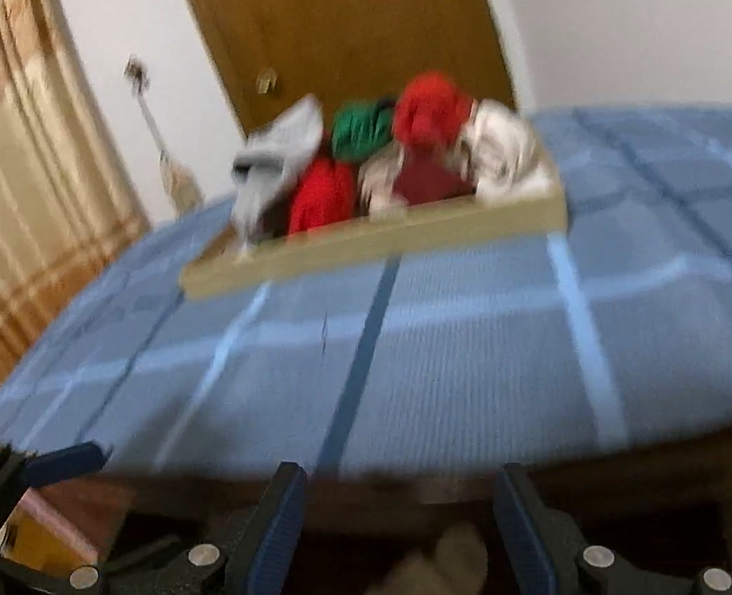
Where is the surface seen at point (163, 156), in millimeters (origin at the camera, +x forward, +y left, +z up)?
(1265, 676, 491)

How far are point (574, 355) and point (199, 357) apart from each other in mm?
231

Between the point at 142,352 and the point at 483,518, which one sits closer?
the point at 483,518

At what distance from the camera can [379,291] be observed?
262 millimetres

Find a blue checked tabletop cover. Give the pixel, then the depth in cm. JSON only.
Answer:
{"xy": [498, 356], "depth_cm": 18.0}

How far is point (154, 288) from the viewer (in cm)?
44.6

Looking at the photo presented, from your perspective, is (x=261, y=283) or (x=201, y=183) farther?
(x=201, y=183)

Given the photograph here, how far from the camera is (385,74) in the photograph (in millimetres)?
1249

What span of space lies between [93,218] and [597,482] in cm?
144.9

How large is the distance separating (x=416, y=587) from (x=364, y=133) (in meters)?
0.34

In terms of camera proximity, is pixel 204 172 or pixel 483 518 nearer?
pixel 483 518

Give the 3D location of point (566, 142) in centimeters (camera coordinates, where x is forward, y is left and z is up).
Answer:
(41.4, -21.5, 17.8)

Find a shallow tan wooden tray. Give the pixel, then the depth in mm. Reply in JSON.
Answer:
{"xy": [393, 245], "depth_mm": 281}

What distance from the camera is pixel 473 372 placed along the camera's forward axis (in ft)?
0.58

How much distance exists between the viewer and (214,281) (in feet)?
1.10

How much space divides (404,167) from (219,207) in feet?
1.50

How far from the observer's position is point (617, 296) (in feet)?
0.61

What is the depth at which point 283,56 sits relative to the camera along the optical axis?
3.883 ft

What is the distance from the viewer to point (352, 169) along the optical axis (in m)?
0.36
